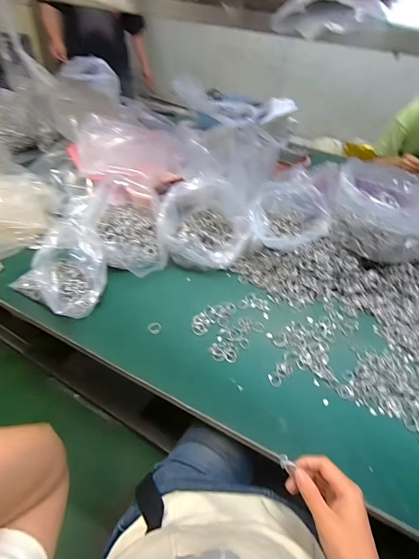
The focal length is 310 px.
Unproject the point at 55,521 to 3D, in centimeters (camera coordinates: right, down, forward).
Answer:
(-12.7, 20.1, 26.9)

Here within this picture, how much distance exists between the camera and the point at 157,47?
7.337 ft

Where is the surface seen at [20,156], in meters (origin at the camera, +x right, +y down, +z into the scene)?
(-0.619, -0.405, 1.025)

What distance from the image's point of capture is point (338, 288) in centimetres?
66.1

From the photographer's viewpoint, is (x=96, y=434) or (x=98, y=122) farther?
(x=96, y=434)

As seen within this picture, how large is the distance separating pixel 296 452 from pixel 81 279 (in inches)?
18.73

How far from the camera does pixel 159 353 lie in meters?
0.55

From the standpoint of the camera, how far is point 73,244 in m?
0.59

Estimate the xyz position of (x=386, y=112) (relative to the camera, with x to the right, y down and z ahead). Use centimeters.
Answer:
(100.5, -94.9, 167.4)

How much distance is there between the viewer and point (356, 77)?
5.692ft

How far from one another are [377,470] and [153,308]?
44.3 cm

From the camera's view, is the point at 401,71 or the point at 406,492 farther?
the point at 401,71

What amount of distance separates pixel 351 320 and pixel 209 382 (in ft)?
1.05

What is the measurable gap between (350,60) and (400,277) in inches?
66.67

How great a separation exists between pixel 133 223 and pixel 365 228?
1.619 ft

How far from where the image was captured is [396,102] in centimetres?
159.9

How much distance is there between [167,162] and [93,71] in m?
0.50

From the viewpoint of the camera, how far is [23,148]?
105.2cm

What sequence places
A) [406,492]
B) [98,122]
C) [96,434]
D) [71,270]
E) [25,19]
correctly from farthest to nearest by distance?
1. [25,19]
2. [96,434]
3. [98,122]
4. [71,270]
5. [406,492]

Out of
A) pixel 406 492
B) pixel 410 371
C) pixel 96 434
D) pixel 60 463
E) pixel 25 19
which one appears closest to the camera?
pixel 60 463

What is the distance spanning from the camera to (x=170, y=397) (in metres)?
0.50

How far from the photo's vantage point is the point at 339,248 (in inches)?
25.51

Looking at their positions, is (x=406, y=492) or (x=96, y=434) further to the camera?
(x=96, y=434)
